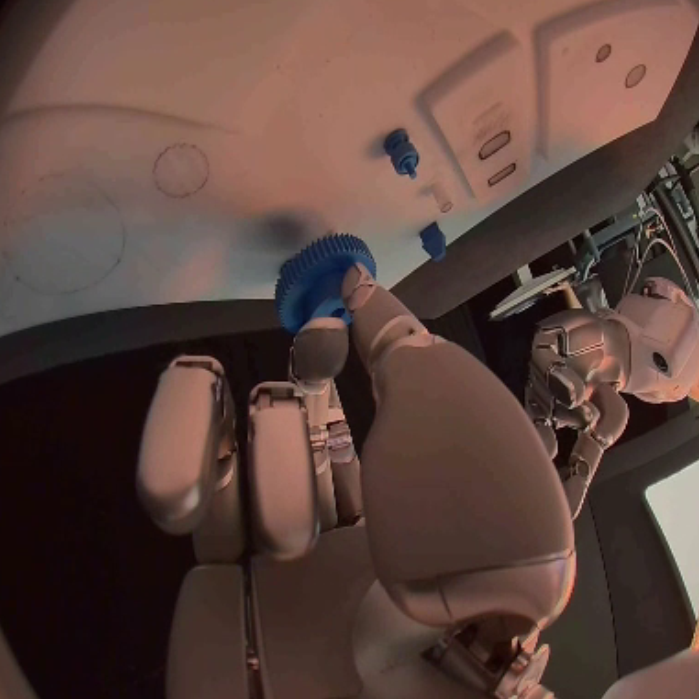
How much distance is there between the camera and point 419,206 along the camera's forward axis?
17.4cm

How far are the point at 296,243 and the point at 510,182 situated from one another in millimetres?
172

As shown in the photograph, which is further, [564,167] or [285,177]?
[564,167]

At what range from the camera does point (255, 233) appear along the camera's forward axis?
0.136 m

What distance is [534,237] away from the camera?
33.1cm

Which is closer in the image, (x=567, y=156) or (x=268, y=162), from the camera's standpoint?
(x=268, y=162)

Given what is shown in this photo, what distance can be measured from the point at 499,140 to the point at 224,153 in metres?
0.149

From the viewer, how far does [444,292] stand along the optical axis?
1.497 ft

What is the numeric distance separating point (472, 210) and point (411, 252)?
0.069 metres

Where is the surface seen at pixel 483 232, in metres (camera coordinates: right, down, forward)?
(0.157, -0.117, 0.258)

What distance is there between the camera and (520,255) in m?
0.406

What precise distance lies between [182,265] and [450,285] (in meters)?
0.417

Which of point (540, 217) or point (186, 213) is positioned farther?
point (540, 217)

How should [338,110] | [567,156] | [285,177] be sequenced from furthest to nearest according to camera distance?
1. [567,156]
2. [285,177]
3. [338,110]

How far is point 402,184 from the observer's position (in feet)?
0.480

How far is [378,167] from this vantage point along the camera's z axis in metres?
0.128

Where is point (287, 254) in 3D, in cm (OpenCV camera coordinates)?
(-4.4, -5.4, 16.7)

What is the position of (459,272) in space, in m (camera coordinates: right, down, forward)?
(0.178, -0.104, 0.373)

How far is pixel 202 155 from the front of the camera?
80 millimetres

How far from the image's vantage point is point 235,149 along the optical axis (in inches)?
3.37

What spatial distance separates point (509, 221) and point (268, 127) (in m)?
0.282

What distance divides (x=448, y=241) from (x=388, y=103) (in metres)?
0.179

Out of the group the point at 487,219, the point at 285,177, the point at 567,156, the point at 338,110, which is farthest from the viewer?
the point at 487,219
